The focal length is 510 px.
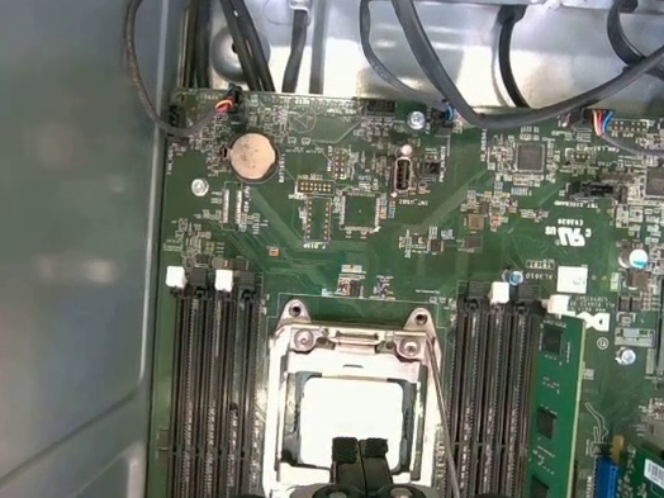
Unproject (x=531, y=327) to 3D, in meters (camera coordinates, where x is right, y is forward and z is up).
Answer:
(0.087, 0.216, -0.034)

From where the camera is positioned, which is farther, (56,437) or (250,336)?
(250,336)

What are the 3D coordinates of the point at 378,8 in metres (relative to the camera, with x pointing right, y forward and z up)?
(0.022, 0.240, 0.114)

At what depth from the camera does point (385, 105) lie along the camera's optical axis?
0.224 meters

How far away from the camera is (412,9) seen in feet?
0.532

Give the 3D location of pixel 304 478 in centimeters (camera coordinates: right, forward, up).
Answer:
(-1.2, 21.5, -10.0)

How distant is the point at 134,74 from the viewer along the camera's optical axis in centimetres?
18.8

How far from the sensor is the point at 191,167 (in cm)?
22.6

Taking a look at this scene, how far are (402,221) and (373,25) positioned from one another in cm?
9.5

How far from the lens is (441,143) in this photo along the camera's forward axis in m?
0.225

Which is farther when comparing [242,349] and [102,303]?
[242,349]

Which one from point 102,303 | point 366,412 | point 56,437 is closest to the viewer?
point 56,437

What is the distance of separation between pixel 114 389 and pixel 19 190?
0.095 metres

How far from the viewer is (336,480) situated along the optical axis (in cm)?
13.0

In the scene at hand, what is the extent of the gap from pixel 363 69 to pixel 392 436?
16.8 cm

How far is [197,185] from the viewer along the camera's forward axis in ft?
0.736

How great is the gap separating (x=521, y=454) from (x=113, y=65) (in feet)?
0.742

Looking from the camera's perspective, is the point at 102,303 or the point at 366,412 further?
the point at 366,412

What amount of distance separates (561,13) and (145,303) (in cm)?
23.4

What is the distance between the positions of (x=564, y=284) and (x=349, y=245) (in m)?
0.097

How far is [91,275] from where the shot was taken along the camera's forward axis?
0.559 feet

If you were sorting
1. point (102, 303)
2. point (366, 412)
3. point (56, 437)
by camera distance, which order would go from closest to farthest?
point (56, 437) → point (102, 303) → point (366, 412)

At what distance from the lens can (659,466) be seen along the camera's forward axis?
185 millimetres
